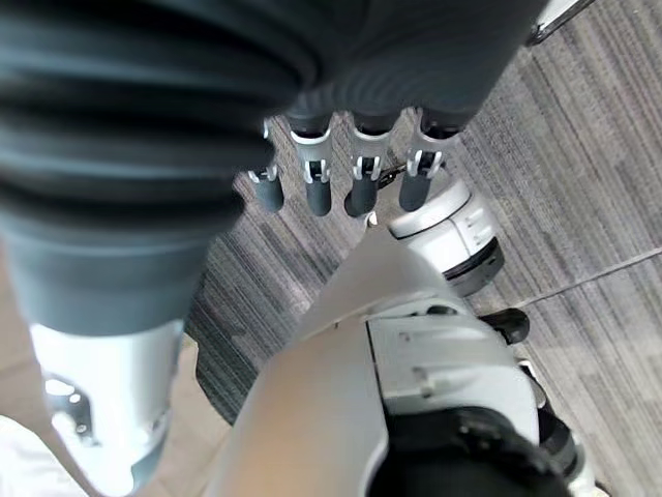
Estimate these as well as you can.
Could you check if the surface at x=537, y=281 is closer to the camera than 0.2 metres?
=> No.
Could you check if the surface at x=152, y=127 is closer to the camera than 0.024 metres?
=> No.
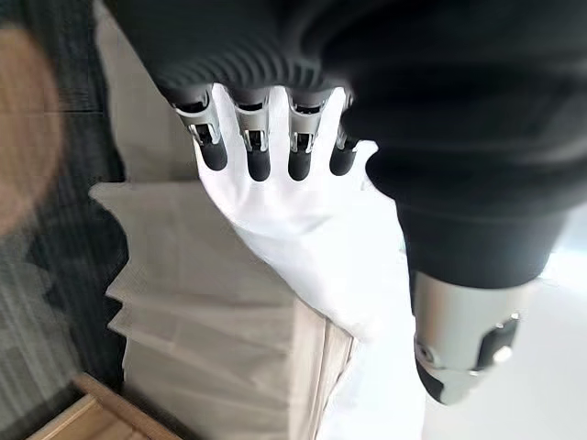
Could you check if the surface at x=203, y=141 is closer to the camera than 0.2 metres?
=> Yes.
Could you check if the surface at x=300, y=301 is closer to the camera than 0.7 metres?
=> Yes.
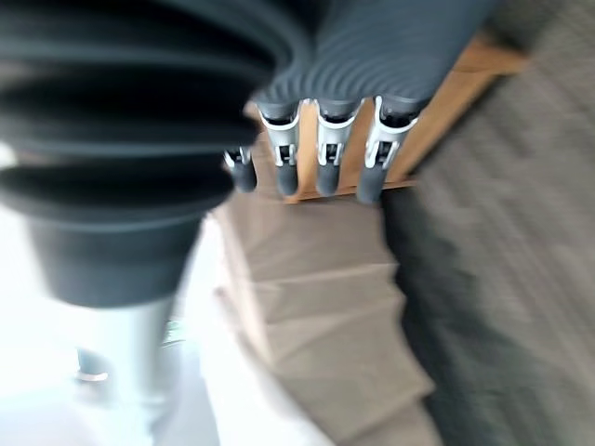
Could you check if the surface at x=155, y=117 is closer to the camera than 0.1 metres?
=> Yes.
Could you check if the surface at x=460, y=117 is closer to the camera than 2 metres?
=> Yes.
